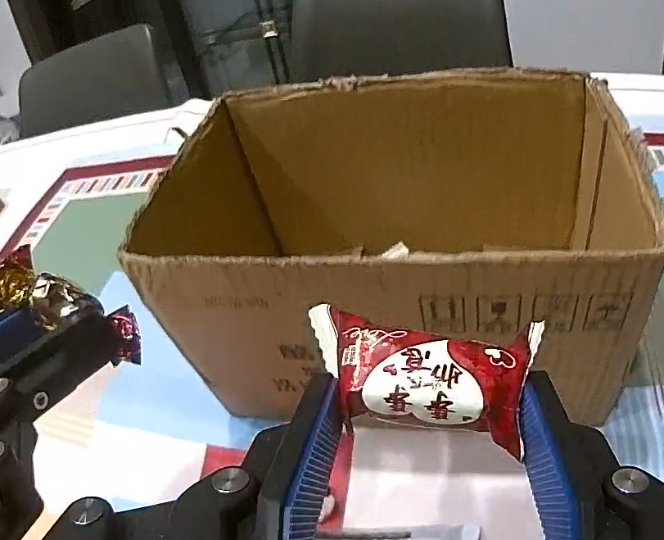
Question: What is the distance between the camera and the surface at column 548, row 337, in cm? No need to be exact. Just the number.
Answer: 19

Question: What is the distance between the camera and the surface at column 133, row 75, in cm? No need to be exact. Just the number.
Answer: 79

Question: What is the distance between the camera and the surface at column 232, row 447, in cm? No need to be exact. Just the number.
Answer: 30

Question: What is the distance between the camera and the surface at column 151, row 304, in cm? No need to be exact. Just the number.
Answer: 23

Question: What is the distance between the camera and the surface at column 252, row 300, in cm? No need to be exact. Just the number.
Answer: 21

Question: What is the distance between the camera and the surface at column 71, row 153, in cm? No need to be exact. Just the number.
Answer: 71

